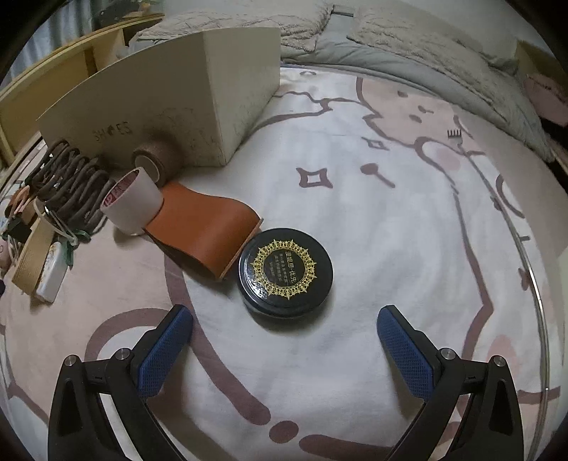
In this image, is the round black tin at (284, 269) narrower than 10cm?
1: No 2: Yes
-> 2: Yes
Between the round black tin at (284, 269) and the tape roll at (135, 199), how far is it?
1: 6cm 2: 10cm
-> 2: 10cm
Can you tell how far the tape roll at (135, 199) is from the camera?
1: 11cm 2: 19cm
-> 1: 11cm
